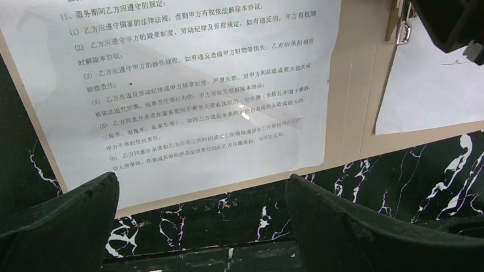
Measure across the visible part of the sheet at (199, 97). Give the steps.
True size ≈ 21.3 cm
Edge pixels: (28, 97), (327, 97)
Size in the image = 327 - 28 = 299 px
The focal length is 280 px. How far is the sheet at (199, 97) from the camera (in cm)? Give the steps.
Distance = focal length · true size / size in the image = 280 · 21.3 / 299 = 19.9 cm
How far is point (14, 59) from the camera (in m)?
0.165
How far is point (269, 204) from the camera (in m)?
0.264
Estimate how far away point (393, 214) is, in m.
0.314
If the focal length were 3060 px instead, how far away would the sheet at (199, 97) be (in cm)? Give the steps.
Distance = focal length · true size / size in the image = 3060 · 21.3 / 299 = 218.0 cm
